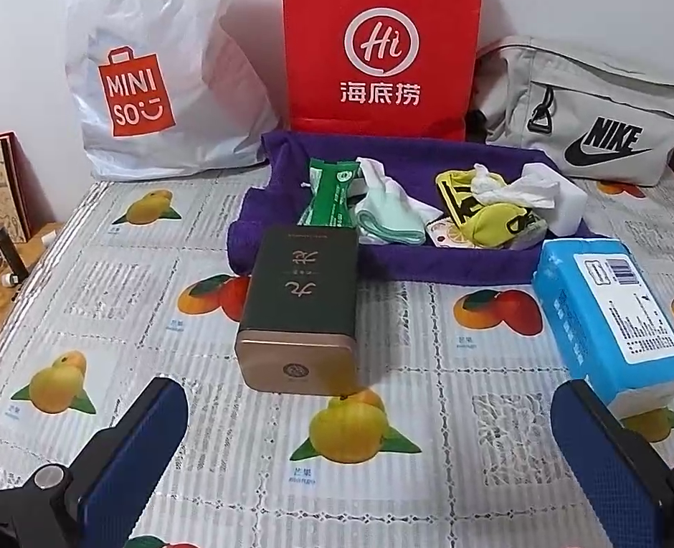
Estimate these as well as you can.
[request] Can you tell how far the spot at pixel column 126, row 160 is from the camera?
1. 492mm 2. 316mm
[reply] 1
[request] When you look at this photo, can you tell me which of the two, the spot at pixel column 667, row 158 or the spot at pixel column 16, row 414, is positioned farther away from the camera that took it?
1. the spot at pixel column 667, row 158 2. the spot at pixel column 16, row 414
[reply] 1
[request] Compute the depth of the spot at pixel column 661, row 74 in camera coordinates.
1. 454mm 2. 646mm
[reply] 1
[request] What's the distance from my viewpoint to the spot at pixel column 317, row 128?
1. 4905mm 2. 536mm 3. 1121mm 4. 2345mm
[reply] 2
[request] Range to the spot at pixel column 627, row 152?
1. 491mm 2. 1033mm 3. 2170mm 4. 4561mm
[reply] 1
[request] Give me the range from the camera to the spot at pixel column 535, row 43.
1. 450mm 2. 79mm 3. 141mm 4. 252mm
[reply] 1
